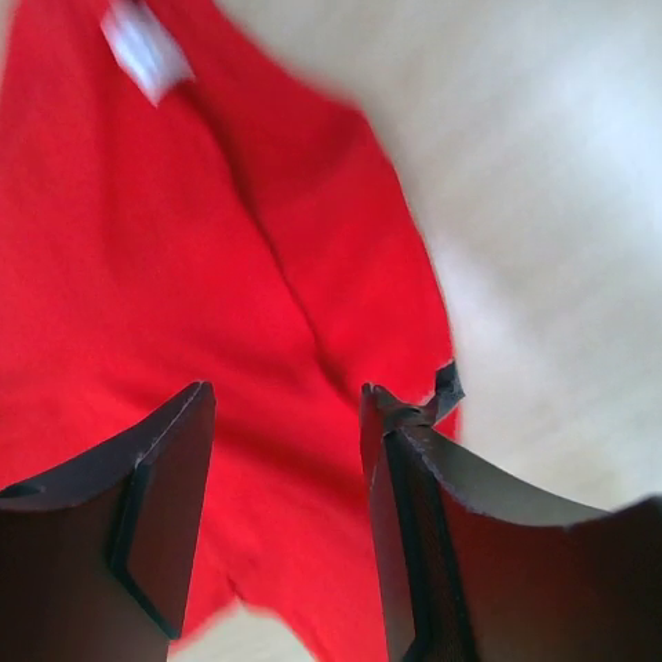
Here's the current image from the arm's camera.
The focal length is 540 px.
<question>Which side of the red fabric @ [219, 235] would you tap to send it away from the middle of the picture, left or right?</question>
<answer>Right</answer>
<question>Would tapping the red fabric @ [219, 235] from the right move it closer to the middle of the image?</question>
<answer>No</answer>
